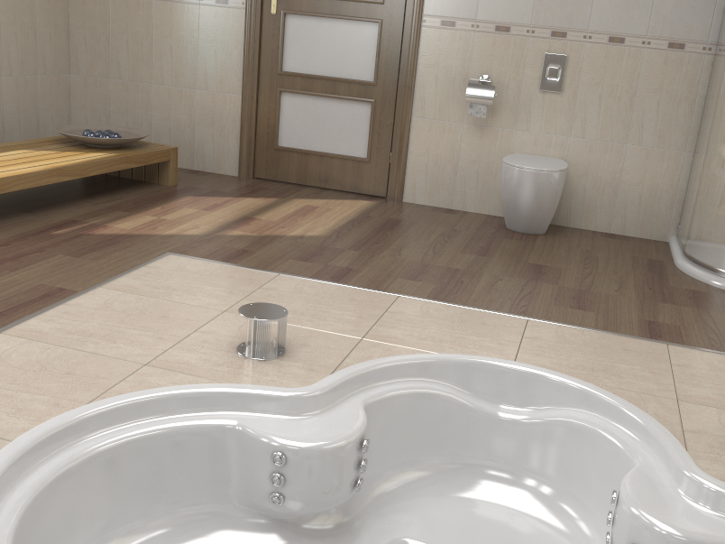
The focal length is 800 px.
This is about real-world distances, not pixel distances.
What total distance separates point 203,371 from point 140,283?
2.62ft

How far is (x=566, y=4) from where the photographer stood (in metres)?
4.23

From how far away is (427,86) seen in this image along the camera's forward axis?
4.55 meters

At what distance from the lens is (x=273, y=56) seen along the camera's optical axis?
4790 mm

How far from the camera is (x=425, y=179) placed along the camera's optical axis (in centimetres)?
470

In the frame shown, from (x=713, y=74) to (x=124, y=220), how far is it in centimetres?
299

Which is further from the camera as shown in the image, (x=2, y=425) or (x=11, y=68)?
(x=11, y=68)

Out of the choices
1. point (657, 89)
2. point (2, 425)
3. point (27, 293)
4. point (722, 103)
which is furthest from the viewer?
point (657, 89)

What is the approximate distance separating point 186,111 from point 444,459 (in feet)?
10.7

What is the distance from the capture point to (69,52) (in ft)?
17.0

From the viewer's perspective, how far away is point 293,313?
281cm

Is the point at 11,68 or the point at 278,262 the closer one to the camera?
the point at 278,262

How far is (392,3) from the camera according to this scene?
14.8ft

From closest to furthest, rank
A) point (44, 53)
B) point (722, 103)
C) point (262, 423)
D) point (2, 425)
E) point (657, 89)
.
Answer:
point (2, 425), point (262, 423), point (722, 103), point (657, 89), point (44, 53)

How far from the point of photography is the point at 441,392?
2.47 metres

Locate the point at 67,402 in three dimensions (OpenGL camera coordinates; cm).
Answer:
(-75, -33, -206)

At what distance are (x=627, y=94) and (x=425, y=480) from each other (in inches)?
105

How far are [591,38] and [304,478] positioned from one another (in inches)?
123

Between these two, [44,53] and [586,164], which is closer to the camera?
[586,164]

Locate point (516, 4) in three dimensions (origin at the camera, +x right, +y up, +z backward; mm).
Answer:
(830, 1441, -4298)

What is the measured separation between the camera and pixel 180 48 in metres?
4.94

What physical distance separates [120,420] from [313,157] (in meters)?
3.04

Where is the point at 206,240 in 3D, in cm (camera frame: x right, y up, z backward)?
(-70, 14, -360)
